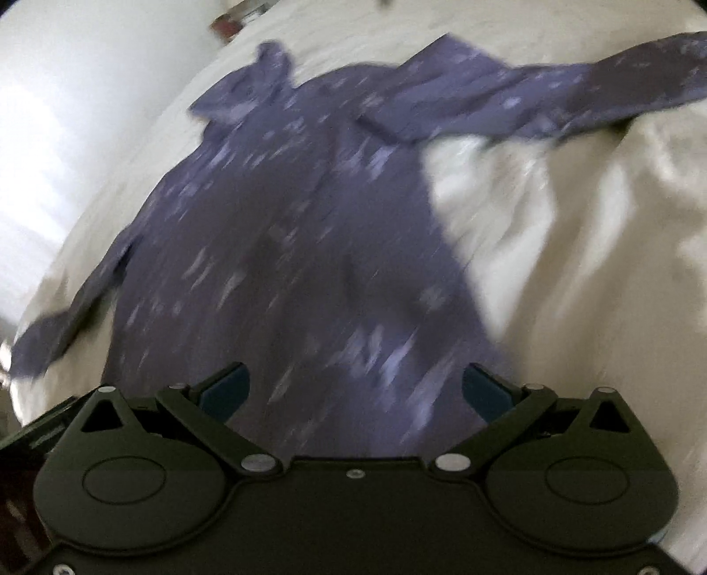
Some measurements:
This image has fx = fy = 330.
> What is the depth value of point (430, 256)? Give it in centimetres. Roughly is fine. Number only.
21
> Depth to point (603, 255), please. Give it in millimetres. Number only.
154
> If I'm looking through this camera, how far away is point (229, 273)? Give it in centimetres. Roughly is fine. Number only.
30
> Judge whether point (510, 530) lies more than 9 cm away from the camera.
no
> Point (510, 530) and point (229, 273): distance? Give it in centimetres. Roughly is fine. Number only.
30
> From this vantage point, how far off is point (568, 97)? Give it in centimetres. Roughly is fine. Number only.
21
